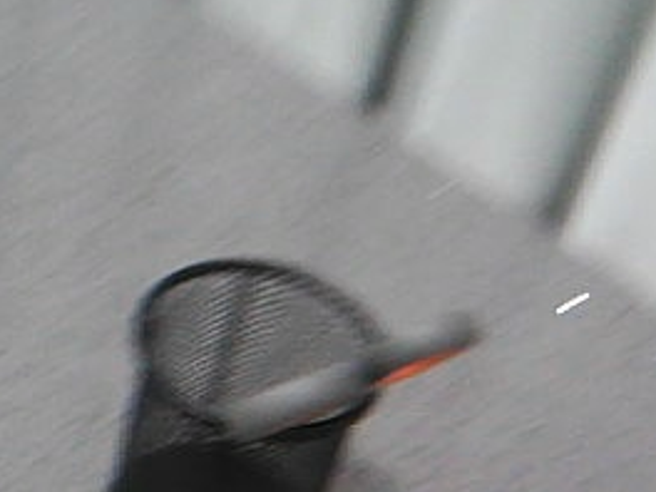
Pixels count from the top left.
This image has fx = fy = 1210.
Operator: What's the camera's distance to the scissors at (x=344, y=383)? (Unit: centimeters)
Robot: Approximately 33.3 centimeters.
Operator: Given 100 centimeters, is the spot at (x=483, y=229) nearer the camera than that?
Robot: yes
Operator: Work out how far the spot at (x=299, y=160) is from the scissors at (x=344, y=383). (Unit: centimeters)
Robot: That's roughly 37.6 centimeters.
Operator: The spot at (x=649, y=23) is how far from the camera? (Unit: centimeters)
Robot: It's about 66.0 centimeters away.
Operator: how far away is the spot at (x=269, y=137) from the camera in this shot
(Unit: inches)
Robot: About 27.9 inches from the camera.
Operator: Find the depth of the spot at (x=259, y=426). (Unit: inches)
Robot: Approximately 13.1 inches.
